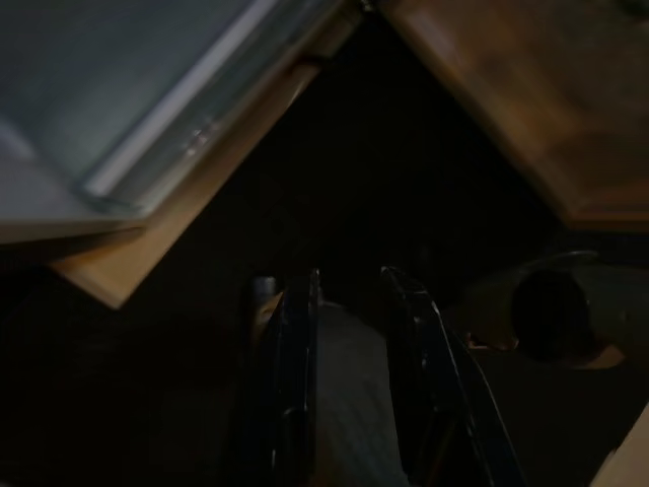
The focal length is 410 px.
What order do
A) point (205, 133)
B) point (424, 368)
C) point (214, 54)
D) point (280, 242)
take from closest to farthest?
point (424, 368)
point (214, 54)
point (205, 133)
point (280, 242)

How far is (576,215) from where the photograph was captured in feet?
2.25

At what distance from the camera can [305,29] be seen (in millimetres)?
551

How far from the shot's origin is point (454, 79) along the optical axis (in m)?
0.62

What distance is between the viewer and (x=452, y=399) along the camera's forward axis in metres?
0.07

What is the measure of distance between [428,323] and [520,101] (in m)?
0.60

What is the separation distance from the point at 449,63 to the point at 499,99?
0.296 ft

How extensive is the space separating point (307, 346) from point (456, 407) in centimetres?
2.7

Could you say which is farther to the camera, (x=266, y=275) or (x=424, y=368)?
(x=266, y=275)

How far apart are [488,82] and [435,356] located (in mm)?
614

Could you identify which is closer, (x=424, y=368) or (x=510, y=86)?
(x=424, y=368)

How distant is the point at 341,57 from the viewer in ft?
2.11

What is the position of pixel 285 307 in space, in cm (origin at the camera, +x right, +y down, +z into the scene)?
(-0.9, 1.3, 8.5)

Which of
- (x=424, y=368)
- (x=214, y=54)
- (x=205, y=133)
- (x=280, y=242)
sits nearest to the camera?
(x=424, y=368)

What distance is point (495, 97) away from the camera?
607 millimetres

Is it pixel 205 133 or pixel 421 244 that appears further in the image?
pixel 421 244

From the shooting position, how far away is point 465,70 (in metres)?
0.60

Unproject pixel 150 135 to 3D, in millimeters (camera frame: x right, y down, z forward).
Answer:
(-135, -82, 314)

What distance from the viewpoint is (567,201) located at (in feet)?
2.23

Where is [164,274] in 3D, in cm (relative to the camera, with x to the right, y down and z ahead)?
(-24.6, 4.8, 62.4)

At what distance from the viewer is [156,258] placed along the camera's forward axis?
0.62m

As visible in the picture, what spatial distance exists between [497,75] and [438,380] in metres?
0.60

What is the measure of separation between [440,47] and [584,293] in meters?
0.42
